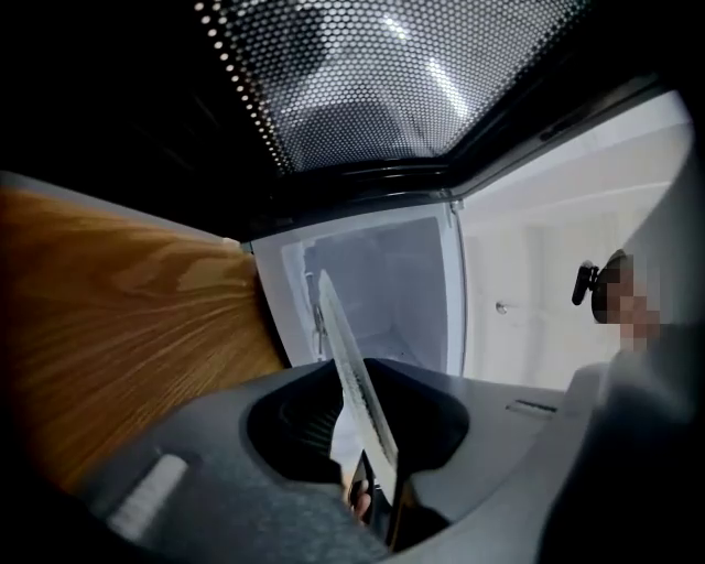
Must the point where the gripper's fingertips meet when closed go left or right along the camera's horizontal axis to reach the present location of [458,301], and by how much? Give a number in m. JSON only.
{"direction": "right", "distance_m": 0.126}

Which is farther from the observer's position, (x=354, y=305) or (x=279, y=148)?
(x=354, y=305)

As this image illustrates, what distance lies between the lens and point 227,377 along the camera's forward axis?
0.314 feet

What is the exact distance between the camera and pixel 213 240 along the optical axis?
0.354 feet

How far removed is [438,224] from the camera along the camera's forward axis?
16.8 centimetres

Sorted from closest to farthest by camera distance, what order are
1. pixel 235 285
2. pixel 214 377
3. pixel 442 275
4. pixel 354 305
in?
pixel 214 377, pixel 235 285, pixel 442 275, pixel 354 305

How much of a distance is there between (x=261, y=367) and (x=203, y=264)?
113 millimetres

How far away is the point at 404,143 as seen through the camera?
0.251 feet

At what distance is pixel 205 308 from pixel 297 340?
0.324 feet

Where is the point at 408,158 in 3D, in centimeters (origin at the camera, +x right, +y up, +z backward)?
(3.5, 7.7, -8.9)

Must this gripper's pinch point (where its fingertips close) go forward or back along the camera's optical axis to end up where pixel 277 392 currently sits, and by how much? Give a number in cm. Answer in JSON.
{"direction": "back", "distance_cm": 5.2}

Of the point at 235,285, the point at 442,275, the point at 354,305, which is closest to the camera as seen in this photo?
the point at 235,285

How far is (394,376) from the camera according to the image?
73 millimetres

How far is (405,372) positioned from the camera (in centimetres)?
7.2

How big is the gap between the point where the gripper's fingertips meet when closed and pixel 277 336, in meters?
0.133

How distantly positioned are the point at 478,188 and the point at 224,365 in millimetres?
252

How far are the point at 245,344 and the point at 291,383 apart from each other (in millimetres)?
95

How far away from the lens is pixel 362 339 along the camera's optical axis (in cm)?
41.3

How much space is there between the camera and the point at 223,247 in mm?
120

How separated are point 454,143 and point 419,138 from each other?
26mm

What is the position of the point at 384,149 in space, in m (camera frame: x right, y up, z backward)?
(0.018, 0.074, -0.080)

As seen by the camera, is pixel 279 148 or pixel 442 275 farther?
pixel 442 275

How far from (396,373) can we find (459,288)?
0.524 feet

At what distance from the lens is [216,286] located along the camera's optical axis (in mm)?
107

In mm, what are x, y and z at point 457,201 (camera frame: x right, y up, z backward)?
(109, 81, -146)

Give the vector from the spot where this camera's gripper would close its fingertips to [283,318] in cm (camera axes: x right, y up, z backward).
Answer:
(-7.8, 1.3, -4.9)

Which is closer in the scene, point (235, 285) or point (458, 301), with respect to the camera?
point (235, 285)
